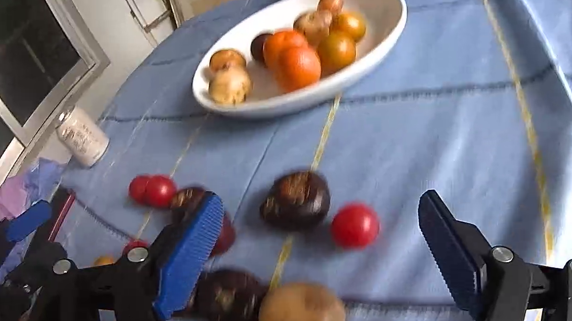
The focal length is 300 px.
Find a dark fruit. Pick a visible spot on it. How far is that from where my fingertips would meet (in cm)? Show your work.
Where the fingertips would meet: at (324, 198), depth ≈ 12.9 cm
Dark fruit: at (297, 204), depth ≈ 17.3 cm
Forward = object depth − fingertip depth = 17.3 − 12.9 = 4.4 cm
Right of the fingertips ≈ -1.6 cm
Down from the fingertips ≈ 1.6 cm
Straight-line distance = √(forward² + right² + down²) = √(4.4² + (-1.6)² + 1.6²) = 4.9 cm
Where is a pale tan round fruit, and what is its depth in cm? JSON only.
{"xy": [302, 318], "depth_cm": 11.3}
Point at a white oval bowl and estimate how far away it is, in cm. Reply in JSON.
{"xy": [382, 7], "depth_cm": 32.4}
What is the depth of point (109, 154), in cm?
35.7
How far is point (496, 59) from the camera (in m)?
0.228
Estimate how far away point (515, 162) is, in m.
0.156
